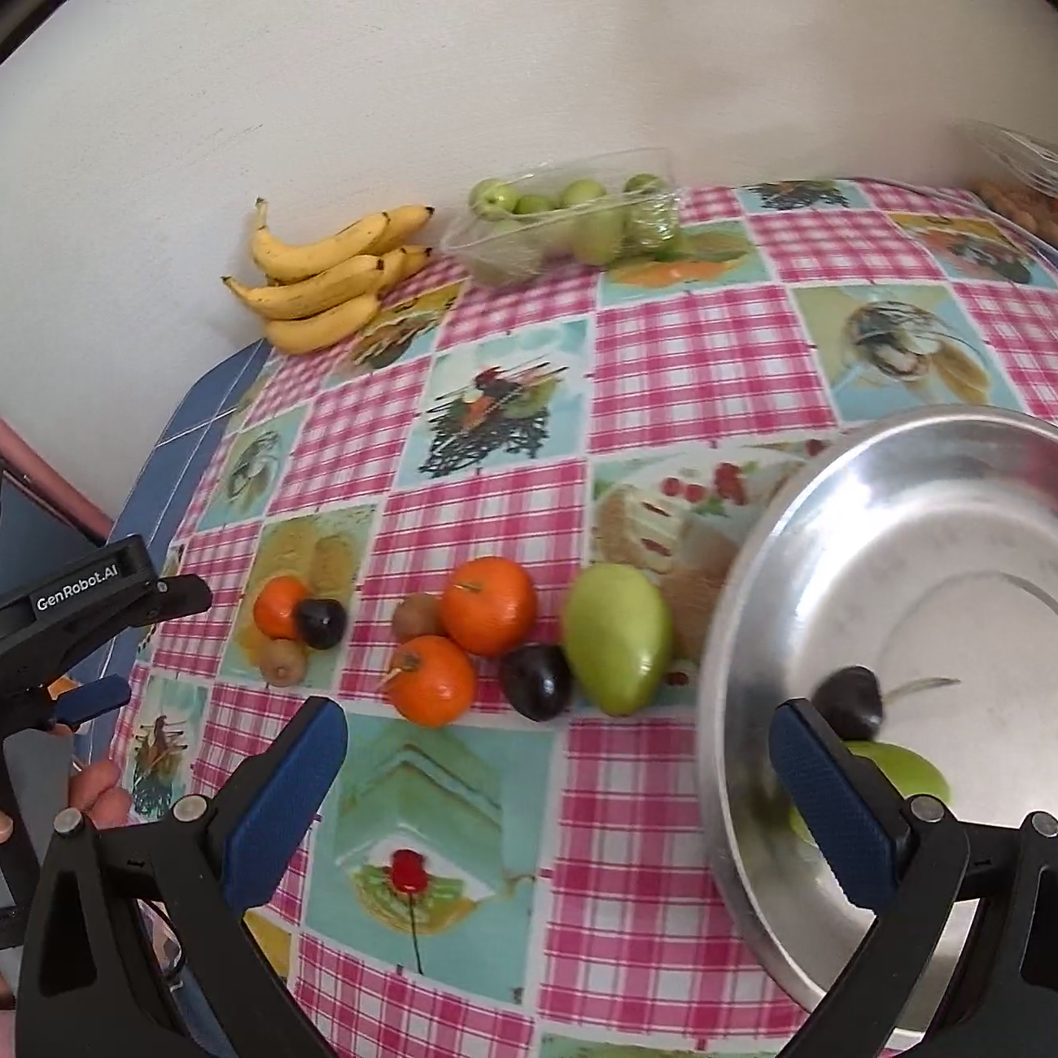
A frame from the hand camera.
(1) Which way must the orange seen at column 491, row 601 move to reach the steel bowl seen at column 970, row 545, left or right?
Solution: right
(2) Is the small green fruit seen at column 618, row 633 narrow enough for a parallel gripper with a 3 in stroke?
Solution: yes
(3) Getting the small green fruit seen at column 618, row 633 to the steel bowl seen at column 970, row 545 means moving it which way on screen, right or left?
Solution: right
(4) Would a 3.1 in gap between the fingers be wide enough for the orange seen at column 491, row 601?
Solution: yes
